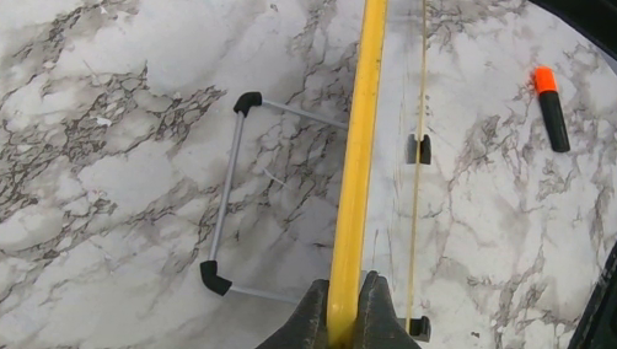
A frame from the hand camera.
**Question:** Estimate how far from the lens pixel [511, 114] is. Use a full sentence.
**Answer:** Pixel [511, 114] appears at a camera distance of 57.8 centimetres.

**Question:** Camera distance of pixel [531, 96]? Use a full sentence.
**Answer:** Along the camera's viewing axis, pixel [531, 96] is 61.0 centimetres out.

**Question:** Camera-to-pixel [230, 343] range? Use a full sentence.
**Answer:** The scene depth at pixel [230, 343] is 34.1 centimetres.

**Question:** I'd like the distance from the camera to pixel [74, 3]. Use a full sentence.
**Answer:** Pixel [74, 3] lies at roughly 38.8 centimetres from the camera.

**Question:** Looking at this photo, what's the depth of pixel [586, 137]? Use a full sentence.
**Answer:** Judging by eye, pixel [586, 137] is 63.6 centimetres from the camera.

**Question:** please estimate depth for pixel [574, 44]
Use a full sentence.
**Answer:** Pixel [574, 44] lies at roughly 70.7 centimetres from the camera.

